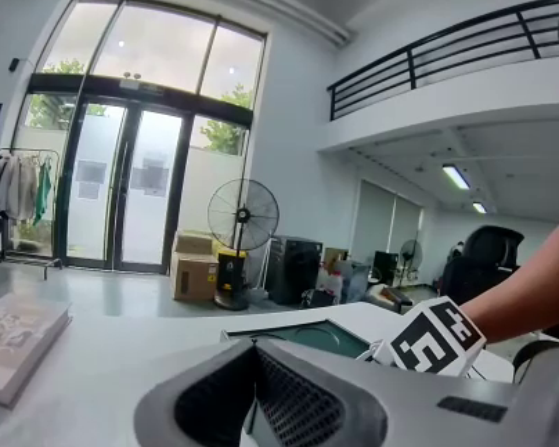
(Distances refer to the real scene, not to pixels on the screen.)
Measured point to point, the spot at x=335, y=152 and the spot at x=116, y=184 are 3.78 m apart.
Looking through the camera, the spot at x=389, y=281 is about 4.53 m away.
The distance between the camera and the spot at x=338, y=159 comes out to 4.02 m.
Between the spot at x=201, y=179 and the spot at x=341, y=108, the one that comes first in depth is the spot at x=201, y=179.
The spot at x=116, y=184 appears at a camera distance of 2.38 m.
